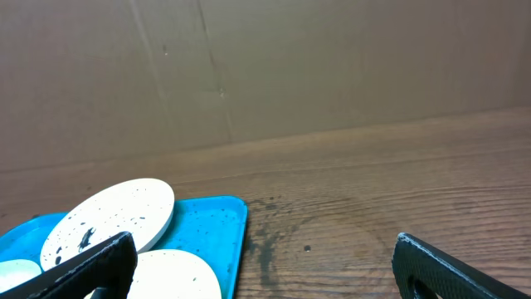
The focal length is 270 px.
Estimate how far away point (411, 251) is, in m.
0.083
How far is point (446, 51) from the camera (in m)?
0.520
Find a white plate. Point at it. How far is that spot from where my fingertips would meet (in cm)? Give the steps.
Where the fingertips would meet: at (262, 247), depth ≈ 9.5 cm
White plate: at (131, 208), depth ≈ 43.7 cm
Ahead = object depth - fingertip depth = 43.7 - 9.5 = 34.2 cm
Right of the fingertips ≈ -21.5 cm
Down from the fingertips ≈ 6.3 cm
Total distance = sqrt(ahead^2 + right^2 + down^2) = sqrt(34.2^2 + (-21.5)^2 + 6.3^2) = 40.9 cm
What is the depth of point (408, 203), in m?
0.357
